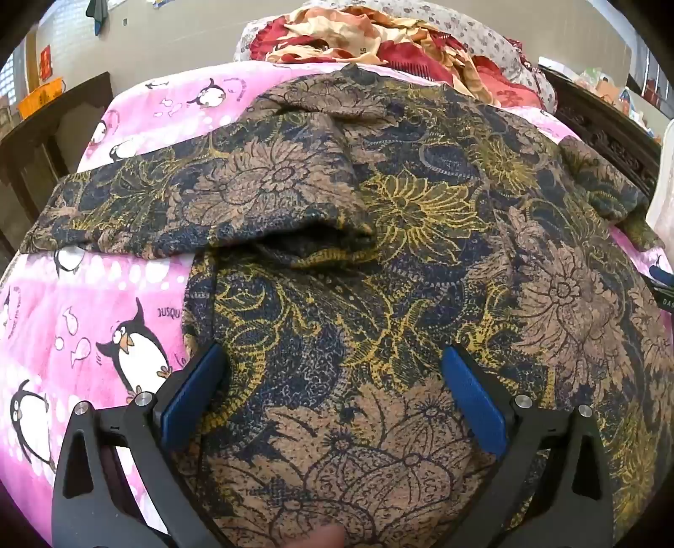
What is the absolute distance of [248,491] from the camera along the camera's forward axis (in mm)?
71

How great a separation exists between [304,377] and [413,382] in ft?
0.150

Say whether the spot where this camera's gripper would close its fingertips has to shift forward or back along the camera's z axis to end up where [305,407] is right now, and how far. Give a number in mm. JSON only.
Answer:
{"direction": "back", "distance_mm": 36}

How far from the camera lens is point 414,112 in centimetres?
21.5

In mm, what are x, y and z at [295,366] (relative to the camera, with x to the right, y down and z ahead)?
(-16, 38, 105)

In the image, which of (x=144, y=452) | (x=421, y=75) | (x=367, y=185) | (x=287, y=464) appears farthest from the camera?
(x=421, y=75)

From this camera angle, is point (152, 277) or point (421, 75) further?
point (421, 75)

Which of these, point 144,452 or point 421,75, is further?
point 421,75

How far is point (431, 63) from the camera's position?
0.523 m

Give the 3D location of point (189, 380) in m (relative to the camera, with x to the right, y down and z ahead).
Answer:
(-0.051, 0.037, 0.078)

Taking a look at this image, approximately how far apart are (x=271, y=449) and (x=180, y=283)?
0.097 m

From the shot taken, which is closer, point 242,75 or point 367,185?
point 367,185

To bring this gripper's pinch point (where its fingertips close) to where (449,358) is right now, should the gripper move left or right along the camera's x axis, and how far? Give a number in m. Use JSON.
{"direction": "right", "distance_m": 0.050}

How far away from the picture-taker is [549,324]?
11.2cm

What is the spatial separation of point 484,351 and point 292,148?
0.165 m

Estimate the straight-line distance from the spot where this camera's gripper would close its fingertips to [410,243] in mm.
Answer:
70

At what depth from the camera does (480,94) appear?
586 mm

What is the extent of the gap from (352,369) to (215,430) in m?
0.065

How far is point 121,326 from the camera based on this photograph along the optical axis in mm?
107

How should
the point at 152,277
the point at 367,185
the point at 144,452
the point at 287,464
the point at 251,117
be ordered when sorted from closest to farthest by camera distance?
the point at 144,452, the point at 287,464, the point at 152,277, the point at 367,185, the point at 251,117

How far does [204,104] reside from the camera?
21.4cm

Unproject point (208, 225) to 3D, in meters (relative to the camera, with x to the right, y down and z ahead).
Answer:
(-0.067, -0.028, 0.126)

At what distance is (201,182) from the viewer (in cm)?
15.2

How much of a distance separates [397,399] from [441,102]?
291mm

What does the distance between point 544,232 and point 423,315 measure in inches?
5.58

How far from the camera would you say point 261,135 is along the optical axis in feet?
0.576

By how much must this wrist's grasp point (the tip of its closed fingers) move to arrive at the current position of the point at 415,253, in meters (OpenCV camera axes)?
(0.045, -0.048, 0.007)
